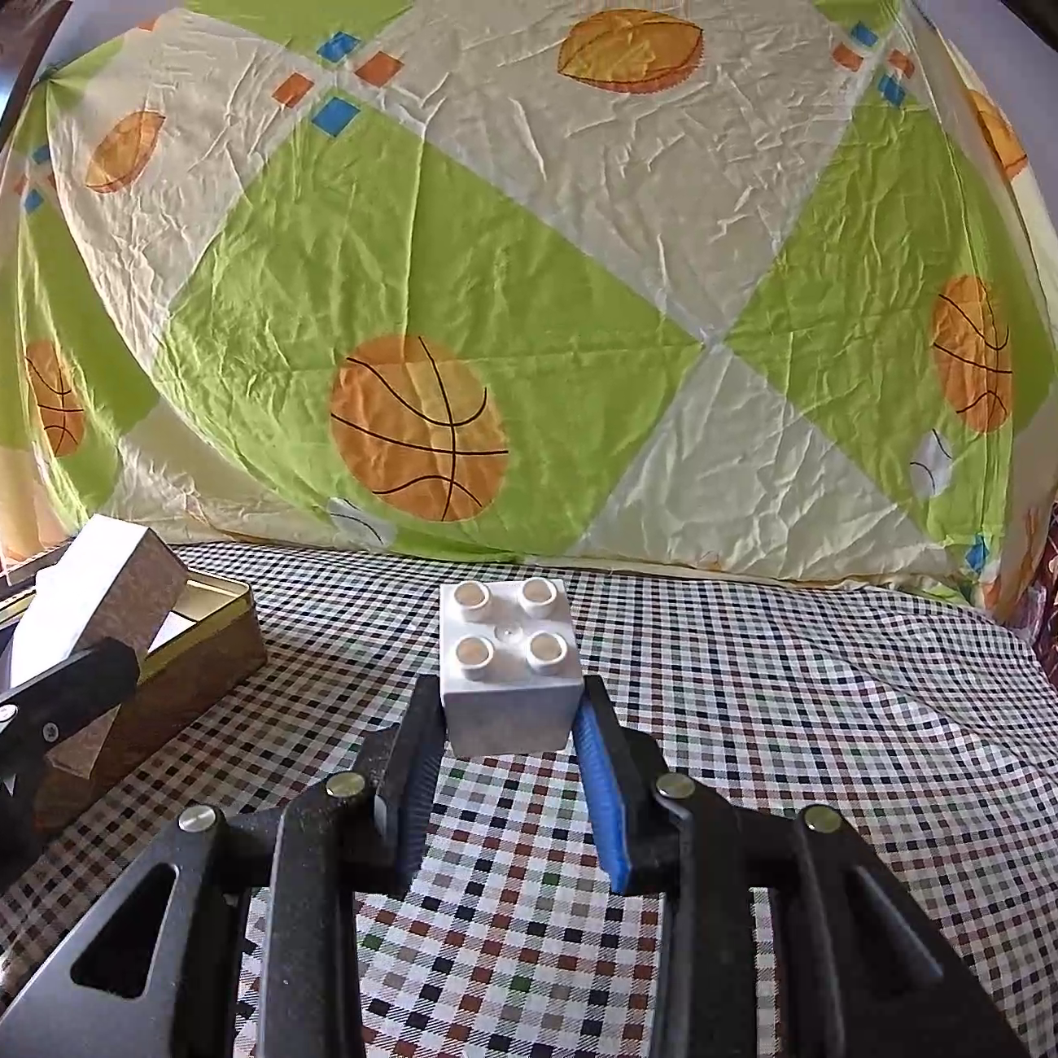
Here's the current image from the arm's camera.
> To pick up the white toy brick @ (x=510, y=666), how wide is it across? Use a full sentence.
A grasp on the white toy brick @ (x=510, y=666) requires a jaw opening of about 3.0 cm.
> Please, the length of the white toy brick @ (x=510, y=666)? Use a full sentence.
Lengthwise, the white toy brick @ (x=510, y=666) comes in at around 4.3 cm.
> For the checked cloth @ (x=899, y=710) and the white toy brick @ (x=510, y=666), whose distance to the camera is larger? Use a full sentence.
Comparing the white toy brick @ (x=510, y=666) and the checked cloth @ (x=899, y=710), the more distant object is the checked cloth.
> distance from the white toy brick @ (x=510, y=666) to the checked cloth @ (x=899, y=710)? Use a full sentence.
distance from the white toy brick @ (x=510, y=666) to the checked cloth @ (x=899, y=710) is roughly 29.7 cm
